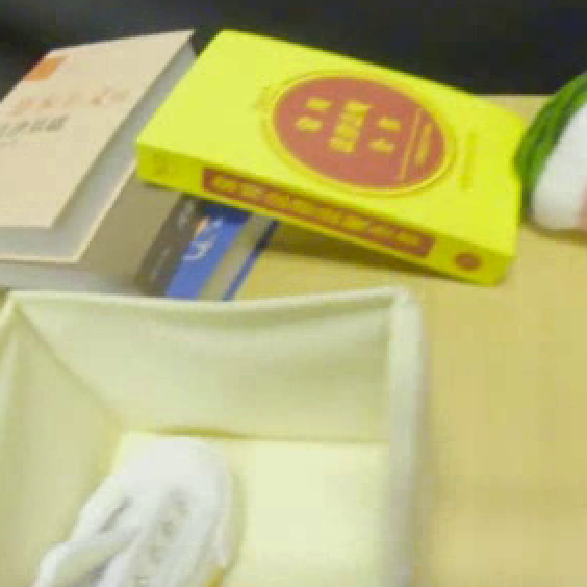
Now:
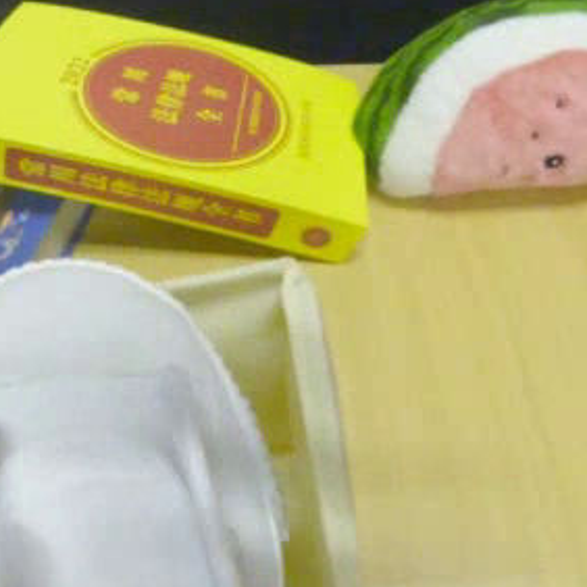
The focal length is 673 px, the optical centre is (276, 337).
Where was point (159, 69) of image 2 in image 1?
[340, 100]
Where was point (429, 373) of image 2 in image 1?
[551, 393]
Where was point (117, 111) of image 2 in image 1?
[300, 138]
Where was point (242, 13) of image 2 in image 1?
[419, 39]
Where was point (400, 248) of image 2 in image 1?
[547, 276]
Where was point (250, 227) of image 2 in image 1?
[410, 249]
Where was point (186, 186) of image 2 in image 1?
[356, 209]
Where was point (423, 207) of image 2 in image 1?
[573, 239]
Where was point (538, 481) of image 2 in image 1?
out of view
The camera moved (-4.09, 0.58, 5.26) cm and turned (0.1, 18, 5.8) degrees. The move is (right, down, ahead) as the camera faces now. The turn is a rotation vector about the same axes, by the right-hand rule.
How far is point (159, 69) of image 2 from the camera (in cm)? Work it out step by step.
Same point in image 1: (340, 100)
Lens distortion: too large to triangulate
Estimated depth ~ 41.0 cm
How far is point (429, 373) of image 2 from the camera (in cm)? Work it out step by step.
Same point in image 1: (551, 393)
Lens distortion: too large to triangulate
Estimated depth ~ 36.4 cm
